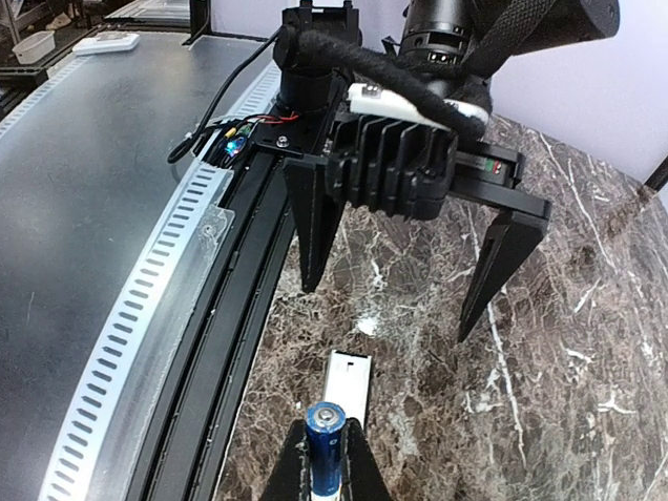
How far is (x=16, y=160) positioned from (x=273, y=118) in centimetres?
34.7

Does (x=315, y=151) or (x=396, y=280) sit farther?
(x=315, y=151)

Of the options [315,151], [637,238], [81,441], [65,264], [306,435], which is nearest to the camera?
[306,435]

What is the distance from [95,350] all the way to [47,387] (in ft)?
0.177

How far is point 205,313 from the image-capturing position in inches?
10.88

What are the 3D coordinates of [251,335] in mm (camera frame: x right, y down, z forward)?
(-65, 67, 273)

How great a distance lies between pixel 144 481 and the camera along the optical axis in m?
0.192

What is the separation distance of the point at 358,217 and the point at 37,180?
37.5 cm

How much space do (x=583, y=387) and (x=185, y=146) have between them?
1.606ft

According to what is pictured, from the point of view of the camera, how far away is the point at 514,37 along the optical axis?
0.129m

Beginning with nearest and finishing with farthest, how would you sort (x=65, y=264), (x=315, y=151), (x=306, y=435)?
(x=306, y=435) < (x=65, y=264) < (x=315, y=151)

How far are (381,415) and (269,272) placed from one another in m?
0.151

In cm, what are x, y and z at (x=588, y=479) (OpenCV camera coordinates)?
(24.2, 21.5, 23.3)

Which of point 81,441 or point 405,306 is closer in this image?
point 81,441

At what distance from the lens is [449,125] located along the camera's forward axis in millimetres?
94

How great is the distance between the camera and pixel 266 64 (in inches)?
19.95

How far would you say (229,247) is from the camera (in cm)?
31.3

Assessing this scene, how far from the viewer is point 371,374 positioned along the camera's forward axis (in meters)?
0.270

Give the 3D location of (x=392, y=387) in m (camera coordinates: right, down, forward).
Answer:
(0.046, 0.107, 0.267)

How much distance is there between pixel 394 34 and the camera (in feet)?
1.710

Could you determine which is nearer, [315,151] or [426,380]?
[426,380]

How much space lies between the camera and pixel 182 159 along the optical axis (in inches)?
14.27

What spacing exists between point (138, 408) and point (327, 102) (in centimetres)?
39.4
